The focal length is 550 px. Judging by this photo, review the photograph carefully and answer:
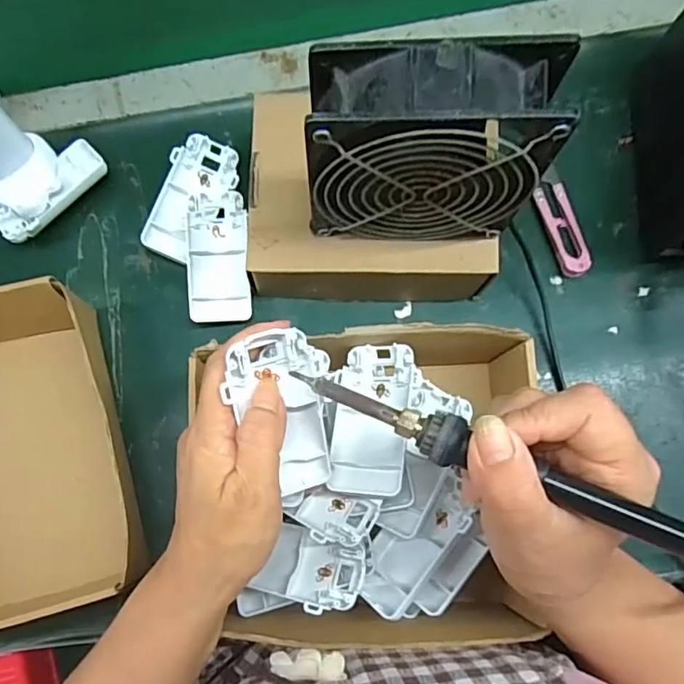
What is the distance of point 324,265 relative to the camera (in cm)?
38.5

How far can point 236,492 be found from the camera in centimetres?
25.1

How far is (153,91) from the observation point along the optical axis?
0.45m

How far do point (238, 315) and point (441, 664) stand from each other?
26.0cm

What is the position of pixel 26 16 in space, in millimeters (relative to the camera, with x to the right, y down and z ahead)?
(-277, -280, 483)

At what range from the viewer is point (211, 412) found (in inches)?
10.34

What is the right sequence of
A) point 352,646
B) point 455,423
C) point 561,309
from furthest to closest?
point 561,309
point 352,646
point 455,423

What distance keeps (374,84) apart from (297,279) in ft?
0.48

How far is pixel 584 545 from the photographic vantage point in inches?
9.53

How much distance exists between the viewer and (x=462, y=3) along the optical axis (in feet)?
1.93

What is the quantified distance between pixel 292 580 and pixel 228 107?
0.36 m

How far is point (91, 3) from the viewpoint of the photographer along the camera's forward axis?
51.2 cm

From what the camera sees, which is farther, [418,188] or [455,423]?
[418,188]

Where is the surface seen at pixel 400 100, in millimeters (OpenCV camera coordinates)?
(23, -106, 272)

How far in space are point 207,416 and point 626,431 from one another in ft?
0.59

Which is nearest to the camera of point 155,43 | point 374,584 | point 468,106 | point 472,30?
point 468,106

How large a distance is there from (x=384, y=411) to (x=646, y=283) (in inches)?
11.07

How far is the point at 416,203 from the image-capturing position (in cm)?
33.4

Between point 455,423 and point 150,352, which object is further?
point 150,352

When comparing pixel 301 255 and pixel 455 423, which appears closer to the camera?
pixel 455 423

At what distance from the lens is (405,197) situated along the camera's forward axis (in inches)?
12.88

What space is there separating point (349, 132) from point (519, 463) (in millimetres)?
166

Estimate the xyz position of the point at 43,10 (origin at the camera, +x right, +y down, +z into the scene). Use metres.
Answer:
(-0.266, -0.288, 0.492)
